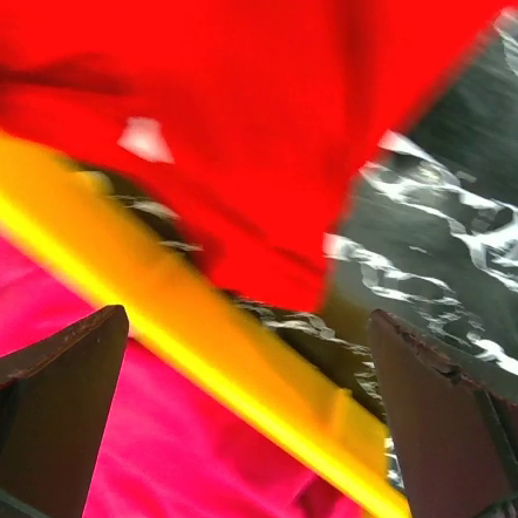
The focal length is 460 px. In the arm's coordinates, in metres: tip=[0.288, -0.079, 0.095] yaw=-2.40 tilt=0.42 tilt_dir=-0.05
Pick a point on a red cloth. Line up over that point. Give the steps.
Red cloth: pixel (275, 80)
Where the gripper would land: (301, 209)
Gap right in the picture ≈ -0.014 m
Gap up in the picture ≈ 0.057 m
Picture right, in the arm's axes = (cos(yaw), sin(yaw)) = (cos(-2.40), sin(-2.40)) = (-0.737, -0.675)
Picture up, in the arm's axes = (-sin(yaw), cos(yaw)) = (0.675, -0.737)
Move = gap right · picture right + gap up · picture up = -0.014 · (-0.737, -0.675) + 0.057 · (0.675, -0.737) = (0.049, -0.033) m
Goal = tip + move = (0.288, -0.079) + (0.049, -0.033) = (0.337, -0.112) m
Length of the move = √(0.049² + (-0.033)²) = 0.059 m
Already lined up (within 0.02 m)? 0.059 ≥ 0.02, so no
